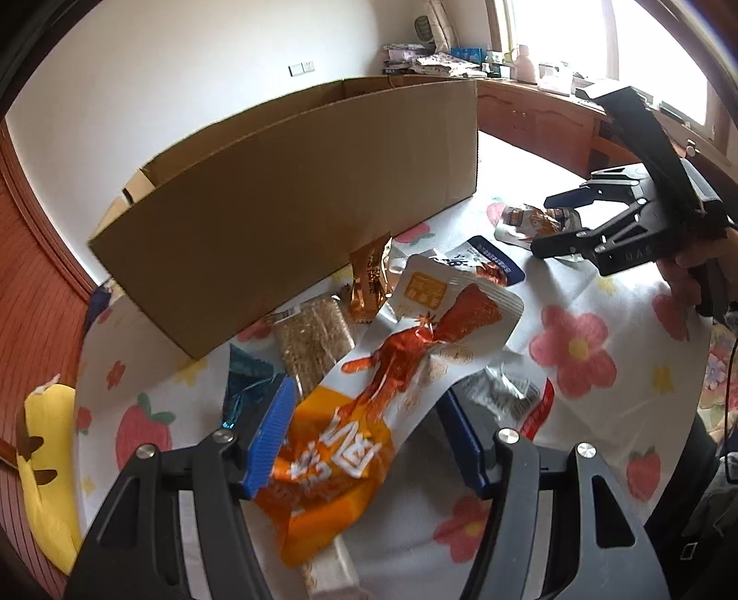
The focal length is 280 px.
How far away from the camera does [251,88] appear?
1.267 m

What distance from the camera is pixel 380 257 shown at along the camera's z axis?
0.615 ft

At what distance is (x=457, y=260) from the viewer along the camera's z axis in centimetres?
19.9

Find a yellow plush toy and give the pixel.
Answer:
(42, 462)

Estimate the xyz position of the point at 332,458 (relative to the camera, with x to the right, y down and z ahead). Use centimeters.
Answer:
(-1.5, 6.4, 10.7)

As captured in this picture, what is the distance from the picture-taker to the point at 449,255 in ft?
0.688

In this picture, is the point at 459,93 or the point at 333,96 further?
the point at 333,96

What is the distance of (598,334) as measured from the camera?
5.59 inches

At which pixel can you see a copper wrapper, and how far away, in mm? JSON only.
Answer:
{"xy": [369, 282], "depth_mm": 180}

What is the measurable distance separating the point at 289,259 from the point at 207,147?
23.9 centimetres

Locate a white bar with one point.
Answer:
(332, 573)

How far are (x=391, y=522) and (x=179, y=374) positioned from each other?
18.2cm

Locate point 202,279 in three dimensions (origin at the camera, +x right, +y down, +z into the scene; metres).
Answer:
(-0.102, -0.017, 0.154)

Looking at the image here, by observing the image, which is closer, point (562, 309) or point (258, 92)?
point (562, 309)

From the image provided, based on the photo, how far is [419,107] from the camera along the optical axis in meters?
0.165

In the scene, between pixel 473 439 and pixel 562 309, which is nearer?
pixel 473 439

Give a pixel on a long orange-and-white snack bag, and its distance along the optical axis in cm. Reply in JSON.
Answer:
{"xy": [369, 416], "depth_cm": 11.6}

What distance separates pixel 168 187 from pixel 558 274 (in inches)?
10.22

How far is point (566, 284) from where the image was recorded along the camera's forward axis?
0.173 meters

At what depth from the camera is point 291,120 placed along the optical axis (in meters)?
0.126

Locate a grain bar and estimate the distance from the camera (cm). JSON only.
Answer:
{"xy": [314, 337], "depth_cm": 15.6}

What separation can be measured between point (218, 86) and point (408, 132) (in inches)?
70.95

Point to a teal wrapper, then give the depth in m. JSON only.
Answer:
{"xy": [245, 388], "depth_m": 0.146}
